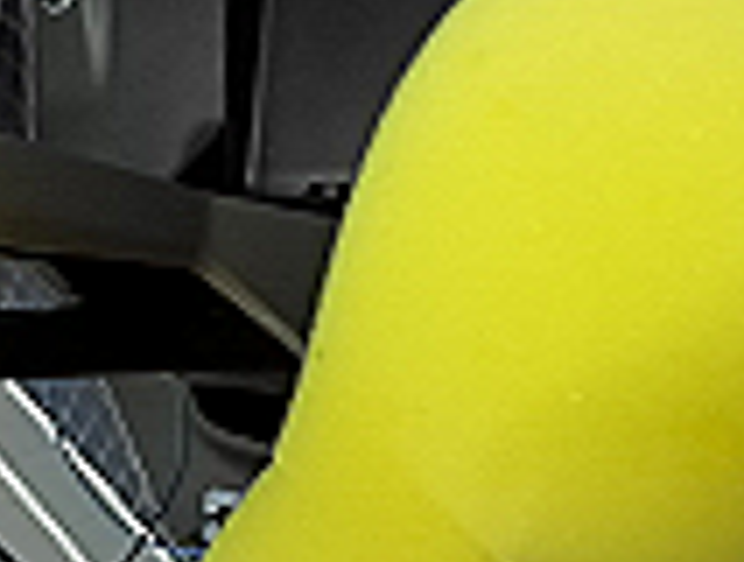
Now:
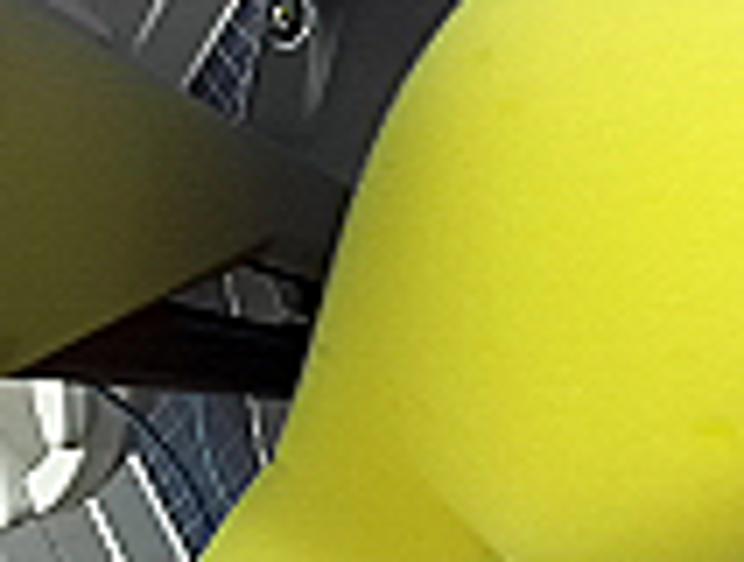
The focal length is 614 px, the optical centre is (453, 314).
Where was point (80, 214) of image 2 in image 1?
out of view
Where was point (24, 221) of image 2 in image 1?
out of view
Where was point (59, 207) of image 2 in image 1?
out of view
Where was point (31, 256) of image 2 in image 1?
out of view
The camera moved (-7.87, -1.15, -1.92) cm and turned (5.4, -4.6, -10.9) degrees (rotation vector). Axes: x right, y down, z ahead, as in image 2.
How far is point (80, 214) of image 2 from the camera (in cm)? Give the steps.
Same point in image 1: out of view, so can't triangulate
Depth ~ 12.3 cm
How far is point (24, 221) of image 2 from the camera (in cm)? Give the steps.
Same point in image 1: out of view, so can't triangulate
Depth ~ 11.4 cm
